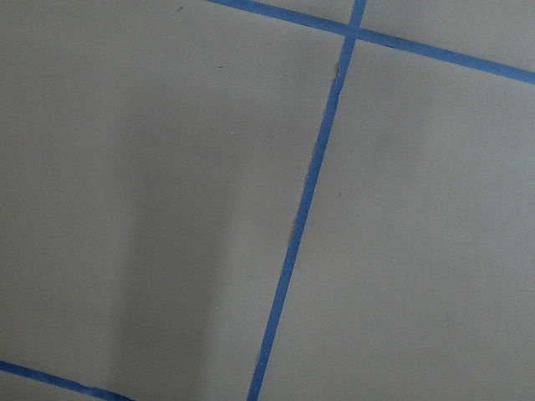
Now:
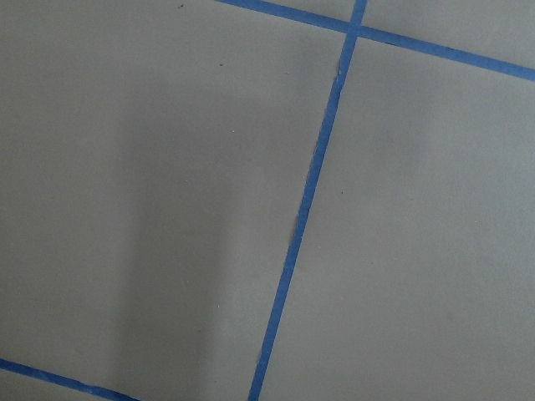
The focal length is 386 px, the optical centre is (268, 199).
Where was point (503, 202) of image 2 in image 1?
[501, 204]
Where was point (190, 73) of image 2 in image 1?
[189, 75]
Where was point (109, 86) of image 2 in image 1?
[108, 88]
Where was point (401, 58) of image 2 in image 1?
[400, 61]
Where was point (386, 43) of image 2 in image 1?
[385, 46]
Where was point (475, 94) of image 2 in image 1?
[473, 96]
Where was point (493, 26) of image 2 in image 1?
[491, 28]
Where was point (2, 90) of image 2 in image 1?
[2, 92]
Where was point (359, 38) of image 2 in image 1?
[357, 41]
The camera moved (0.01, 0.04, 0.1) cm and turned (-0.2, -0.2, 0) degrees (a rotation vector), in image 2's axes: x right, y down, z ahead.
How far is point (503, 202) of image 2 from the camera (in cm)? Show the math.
Same point in image 1: (501, 204)
Lens distortion: small
Without the rotation = (501, 204) rotated by (0.2, 0.2, 0) degrees = (503, 203)
Disparity in y = 203 - 202 = 1 px, too small to triangulate
Depth by eye ≈ 35.6 cm
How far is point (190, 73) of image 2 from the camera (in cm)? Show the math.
Same point in image 1: (189, 75)
Lens distortion: small
Without the rotation = (189, 75) rotated by (0.2, 0.2, 0) degrees = (190, 74)
Disparity in y = 74 - 73 = 1 px, too small to triangulate
Depth by eye ≈ 36.0 cm
